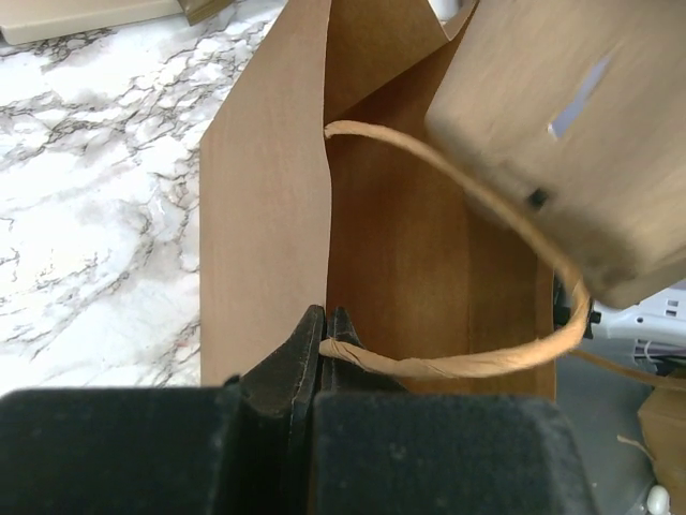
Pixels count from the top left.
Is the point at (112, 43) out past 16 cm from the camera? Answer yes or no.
Yes

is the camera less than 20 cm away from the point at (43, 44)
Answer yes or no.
No

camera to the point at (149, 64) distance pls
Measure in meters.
0.39 m or so.

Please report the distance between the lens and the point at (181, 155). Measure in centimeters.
40 cm, roughly.

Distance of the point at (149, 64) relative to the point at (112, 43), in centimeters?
I get 3 cm.

